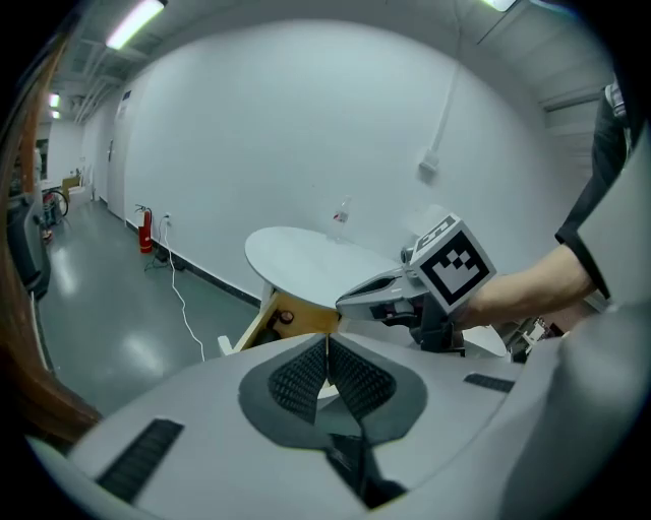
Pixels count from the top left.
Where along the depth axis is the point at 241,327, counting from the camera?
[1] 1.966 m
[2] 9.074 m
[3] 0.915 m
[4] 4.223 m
3
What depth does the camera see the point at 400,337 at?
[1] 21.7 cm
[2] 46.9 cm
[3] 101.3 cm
3
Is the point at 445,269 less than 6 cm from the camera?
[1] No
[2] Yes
1
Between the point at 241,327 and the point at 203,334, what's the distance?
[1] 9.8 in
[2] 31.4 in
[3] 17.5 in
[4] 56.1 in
1
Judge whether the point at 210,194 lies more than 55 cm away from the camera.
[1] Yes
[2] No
1
